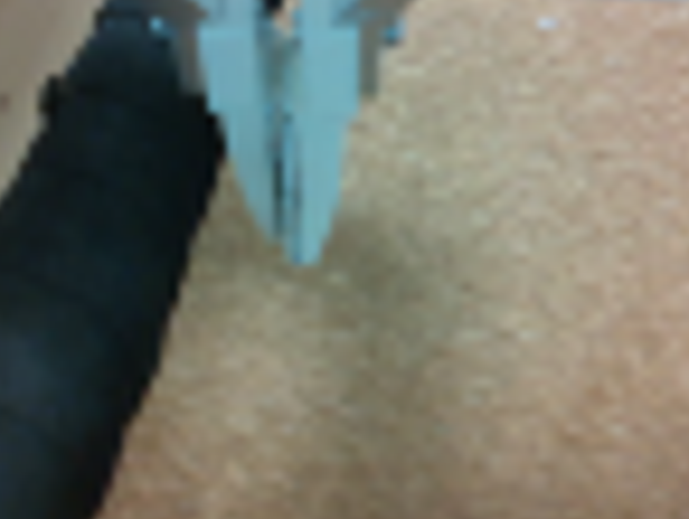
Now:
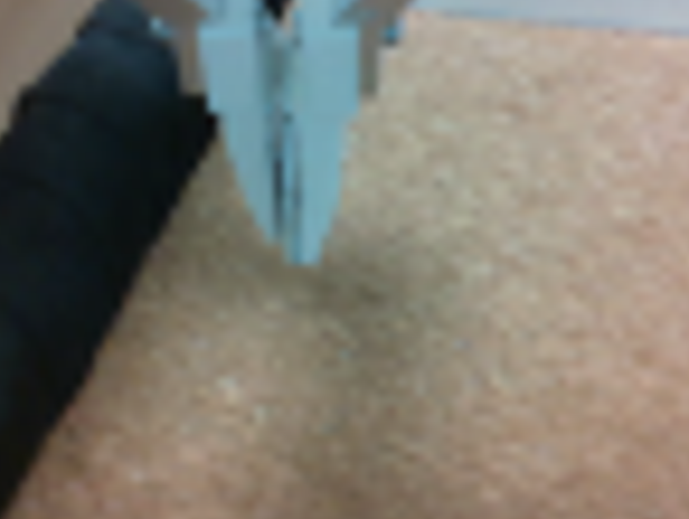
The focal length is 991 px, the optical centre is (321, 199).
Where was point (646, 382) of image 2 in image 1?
[283, 291]
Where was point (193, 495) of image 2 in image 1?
out of view
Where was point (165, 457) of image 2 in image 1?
out of view
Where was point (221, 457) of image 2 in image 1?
out of view
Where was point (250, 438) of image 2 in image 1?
out of view
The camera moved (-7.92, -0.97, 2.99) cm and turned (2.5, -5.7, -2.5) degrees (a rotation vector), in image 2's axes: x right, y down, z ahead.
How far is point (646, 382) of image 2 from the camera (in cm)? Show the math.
In image 1: (283, 291)
Lens distortion: small
With the camera's turn undone = (283, 291) rotated by (-2.5, 5.7, 2.5) degrees = (377, 335)
Parallax in x = 377 - 646 = -269 px
Pixels from centre = 377 - 321 = 56 px
Depth = (focal length * move right - pixels from centre * move ahead) / parallax = (991 * (-7.92) - 56 * 2.99) / (-269) = (-7848.72 - 167.44) / (-269) = -8016.16 / (-269) = 29.8 cm
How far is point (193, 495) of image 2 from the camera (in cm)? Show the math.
In image 1: out of view, so can't triangulate
Depth by eye ≈ 28.6 cm
